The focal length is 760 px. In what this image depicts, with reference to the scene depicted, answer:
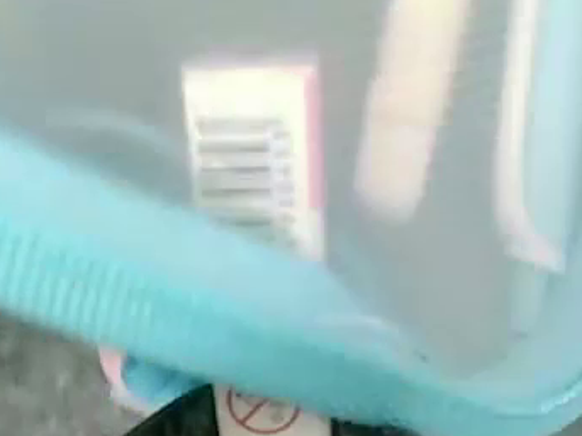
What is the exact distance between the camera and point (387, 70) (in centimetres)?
16.9

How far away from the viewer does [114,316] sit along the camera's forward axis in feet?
0.326

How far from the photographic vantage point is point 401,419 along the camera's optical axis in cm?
12.2

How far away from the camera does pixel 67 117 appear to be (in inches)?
6.84

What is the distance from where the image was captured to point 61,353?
0.679 ft

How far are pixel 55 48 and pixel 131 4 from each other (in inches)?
0.76

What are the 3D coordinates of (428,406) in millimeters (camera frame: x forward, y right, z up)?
(122, 22, -31)

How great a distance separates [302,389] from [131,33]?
0.307 ft

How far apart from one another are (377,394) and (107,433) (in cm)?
12.3

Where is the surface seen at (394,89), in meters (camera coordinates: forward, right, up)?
(0.170, 0.023, 0.028)

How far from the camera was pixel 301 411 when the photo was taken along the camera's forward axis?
12.0cm

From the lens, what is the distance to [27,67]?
172 mm

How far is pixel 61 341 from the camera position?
20.6 cm

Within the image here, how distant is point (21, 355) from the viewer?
20.8cm

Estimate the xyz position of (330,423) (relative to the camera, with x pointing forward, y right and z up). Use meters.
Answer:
(0.121, 0.006, -0.033)

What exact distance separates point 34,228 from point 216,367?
0.030m
